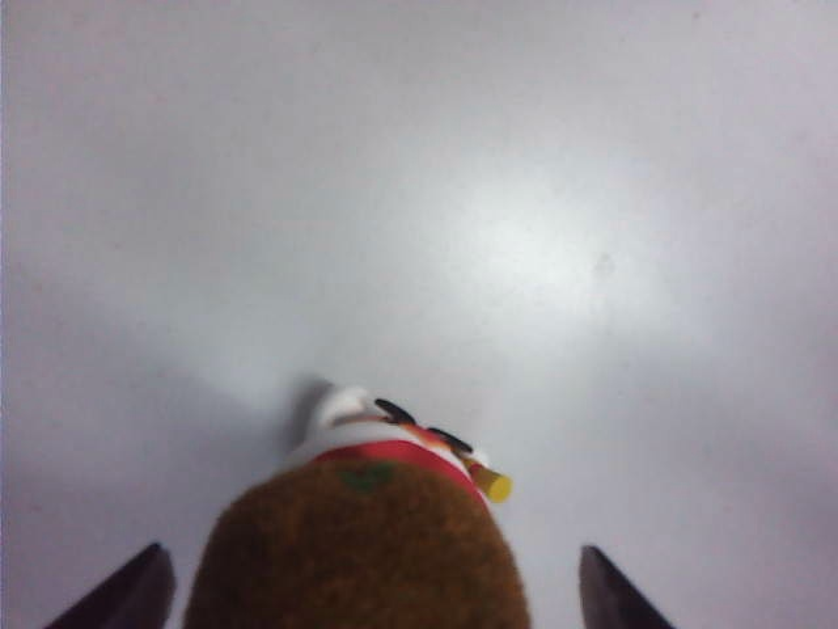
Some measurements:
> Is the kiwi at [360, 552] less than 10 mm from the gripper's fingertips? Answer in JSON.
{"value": false}
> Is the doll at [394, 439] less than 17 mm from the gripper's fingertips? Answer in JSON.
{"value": false}
